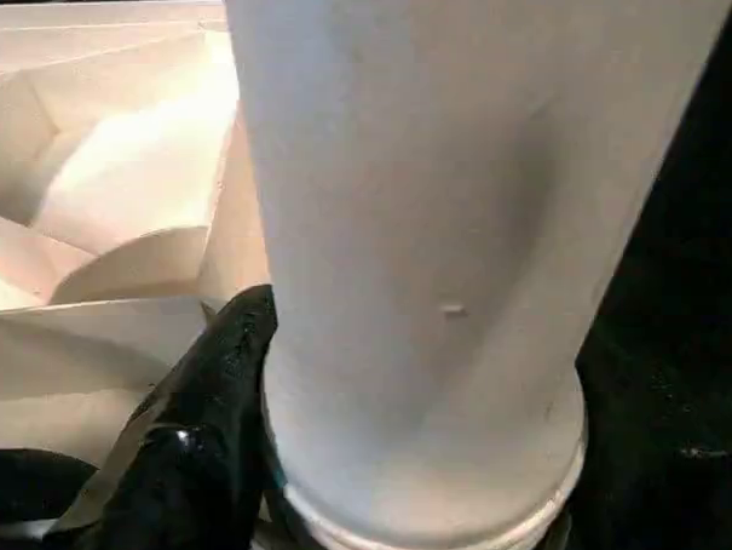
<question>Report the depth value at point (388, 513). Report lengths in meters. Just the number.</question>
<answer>0.069</answer>
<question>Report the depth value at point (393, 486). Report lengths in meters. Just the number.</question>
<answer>0.068</answer>
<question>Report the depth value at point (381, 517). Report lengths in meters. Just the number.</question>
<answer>0.069</answer>
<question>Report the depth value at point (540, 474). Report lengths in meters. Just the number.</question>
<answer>0.069</answer>
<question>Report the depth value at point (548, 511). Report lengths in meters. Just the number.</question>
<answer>0.070</answer>
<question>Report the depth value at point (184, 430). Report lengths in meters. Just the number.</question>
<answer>0.065</answer>
